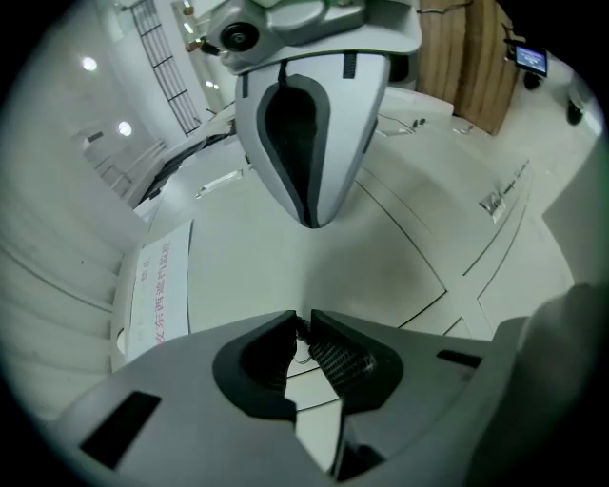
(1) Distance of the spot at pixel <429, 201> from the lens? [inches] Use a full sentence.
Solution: The distance between the lens and the spot at pixel <429, 201> is 6.9 inches.
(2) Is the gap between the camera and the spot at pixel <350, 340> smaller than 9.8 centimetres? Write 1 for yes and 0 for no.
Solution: 1
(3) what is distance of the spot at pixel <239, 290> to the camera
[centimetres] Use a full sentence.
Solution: The estimated depth of the spot at pixel <239, 290> from the camera is 14.5 centimetres.
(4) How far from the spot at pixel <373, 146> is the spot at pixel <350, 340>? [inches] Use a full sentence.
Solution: The vector from the spot at pixel <350, 340> to the spot at pixel <373, 146> has a length of 14.8 inches.
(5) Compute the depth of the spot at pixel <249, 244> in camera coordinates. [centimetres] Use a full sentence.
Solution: Measured from the camera, the spot at pixel <249, 244> is 17.5 centimetres away.
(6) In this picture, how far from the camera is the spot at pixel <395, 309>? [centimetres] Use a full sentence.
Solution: The z-distance from the camera to the spot at pixel <395, 309> is 11.3 centimetres.
